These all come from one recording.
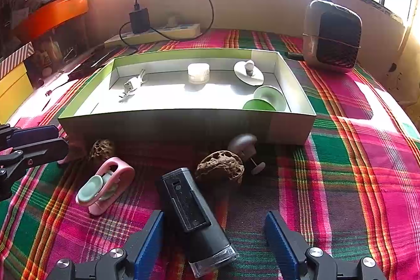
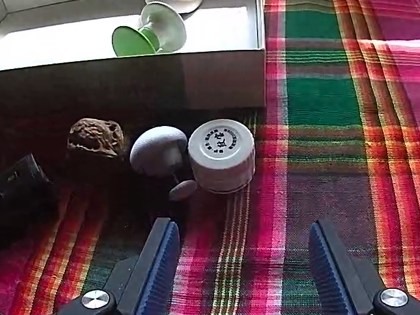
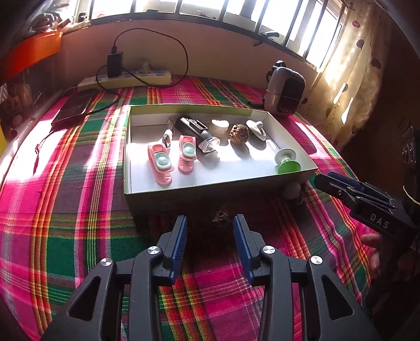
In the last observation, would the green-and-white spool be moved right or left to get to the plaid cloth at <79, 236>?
left

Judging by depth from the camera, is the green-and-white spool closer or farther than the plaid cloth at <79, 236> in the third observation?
farther

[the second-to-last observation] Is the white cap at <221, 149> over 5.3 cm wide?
No

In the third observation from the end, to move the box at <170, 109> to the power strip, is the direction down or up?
up

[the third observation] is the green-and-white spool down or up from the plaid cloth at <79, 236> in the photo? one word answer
up

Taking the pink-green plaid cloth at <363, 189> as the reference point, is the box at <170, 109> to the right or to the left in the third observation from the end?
left

